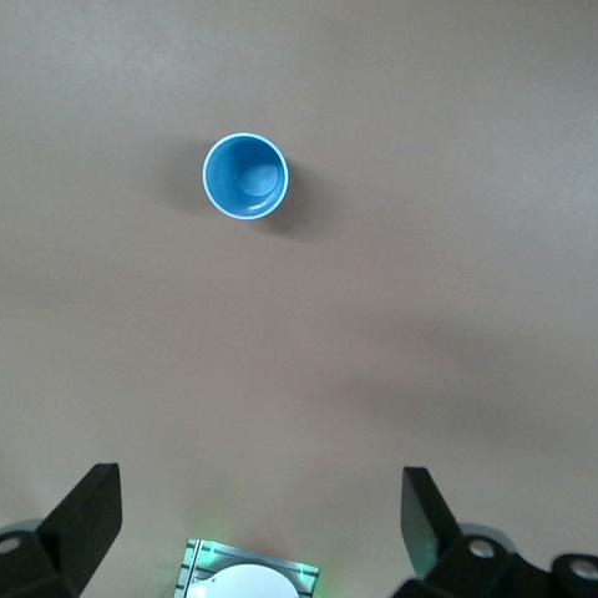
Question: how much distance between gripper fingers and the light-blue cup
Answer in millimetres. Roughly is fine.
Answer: Around 434 mm, I'd say.

